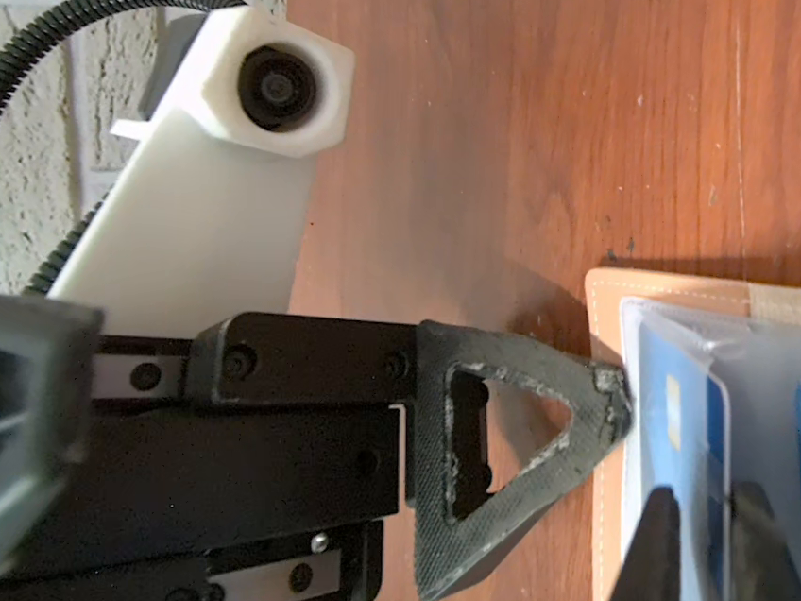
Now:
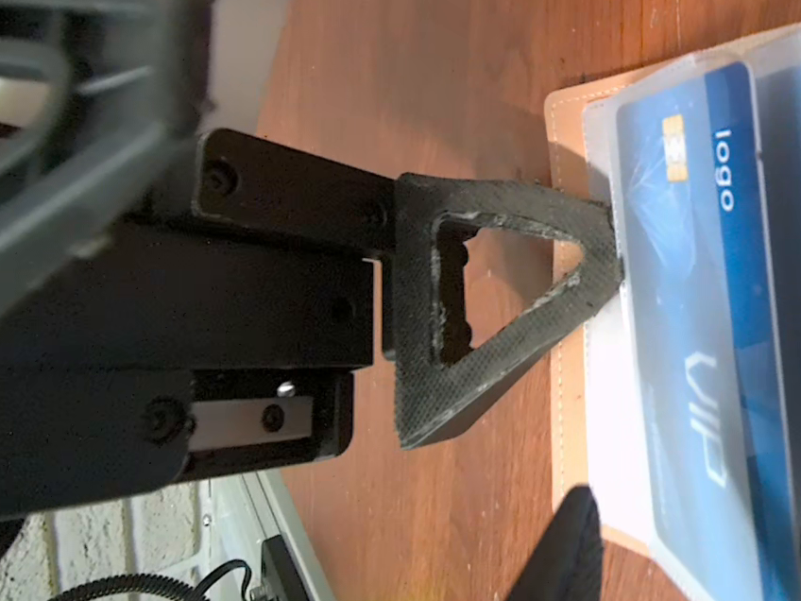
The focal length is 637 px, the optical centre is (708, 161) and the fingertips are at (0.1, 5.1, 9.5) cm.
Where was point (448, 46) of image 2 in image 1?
[486, 174]
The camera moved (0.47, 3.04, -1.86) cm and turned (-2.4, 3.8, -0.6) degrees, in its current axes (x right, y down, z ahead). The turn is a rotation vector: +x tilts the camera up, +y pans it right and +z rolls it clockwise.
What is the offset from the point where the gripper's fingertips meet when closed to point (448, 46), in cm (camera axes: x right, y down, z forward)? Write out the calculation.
Match in image 1: (486, 174)
Lens distortion: small, but non-square pixels can throw off triangulation
Depth by eye ≈ 21.4 cm
Right of the camera ≈ -8.7 cm
Down from the camera ≈ -3.6 cm
From the fingertips = (right, down, depth) - fingertips = (-8.7, -3.6, 21.4) - (0.1, 5.1, 9.5) = (-8.8, -8.7, 11.9) cm
Would closing now pinch that exact spot? no
